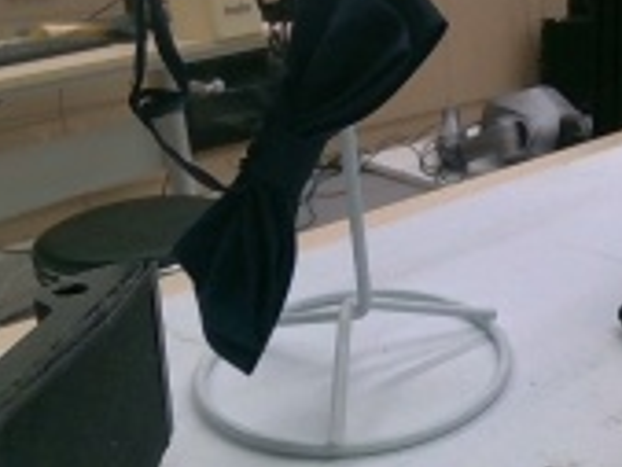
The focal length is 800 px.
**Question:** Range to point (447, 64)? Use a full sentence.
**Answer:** The distance between the lens and point (447, 64) is 3127 mm.

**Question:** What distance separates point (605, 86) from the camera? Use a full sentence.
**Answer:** The depth of point (605, 86) is 1567 mm.

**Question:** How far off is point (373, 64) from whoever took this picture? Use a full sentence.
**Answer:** The photo places point (373, 64) at a depth of 206 mm.

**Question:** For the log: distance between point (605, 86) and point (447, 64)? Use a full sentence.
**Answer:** The Euclidean distance from point (605, 86) to point (447, 64) measures 1604 mm.

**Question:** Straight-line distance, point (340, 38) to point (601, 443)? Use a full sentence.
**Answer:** Measured point to point, point (340, 38) and point (601, 443) are 171 mm apart.

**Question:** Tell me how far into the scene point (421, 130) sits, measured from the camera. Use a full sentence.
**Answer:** The estimated depth of point (421, 130) from the camera is 3136 mm.

